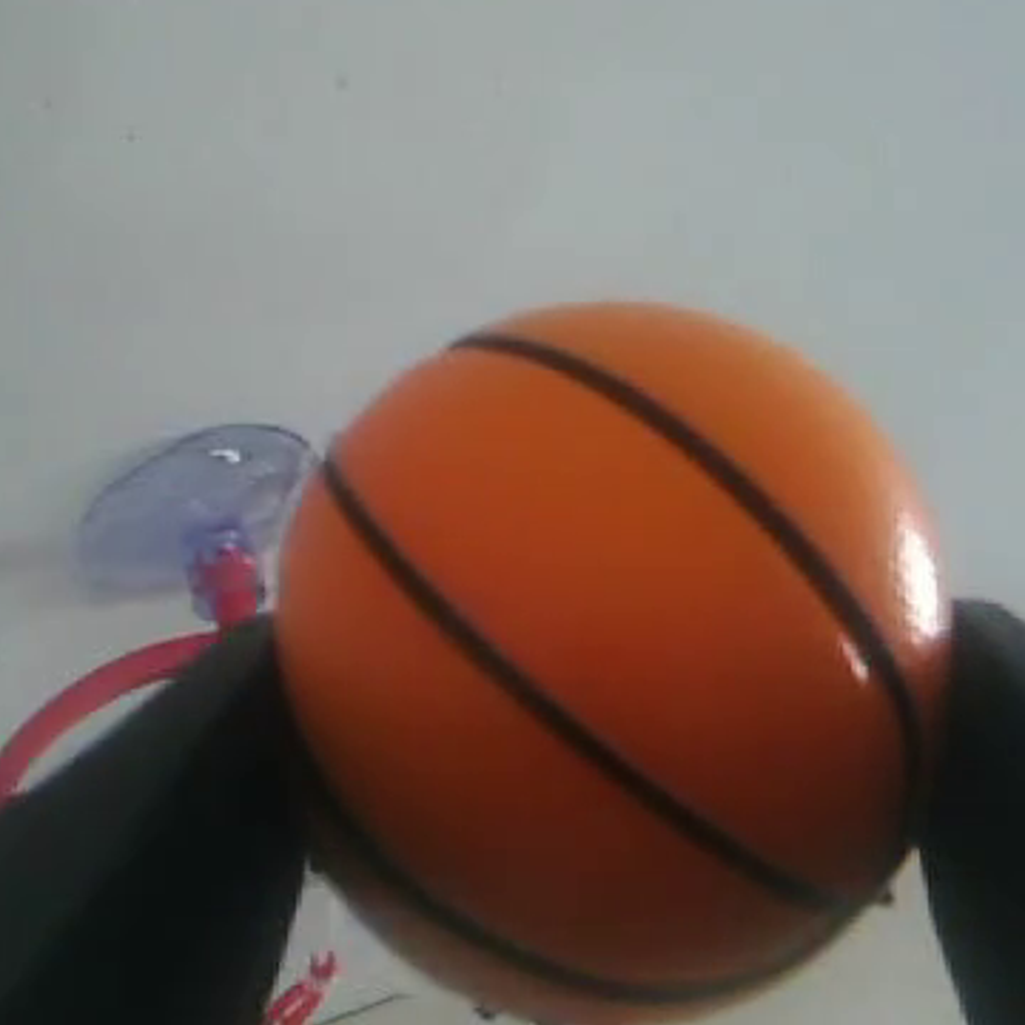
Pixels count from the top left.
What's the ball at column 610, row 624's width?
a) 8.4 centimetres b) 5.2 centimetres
b

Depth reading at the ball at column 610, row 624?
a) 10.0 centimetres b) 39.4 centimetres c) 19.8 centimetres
a

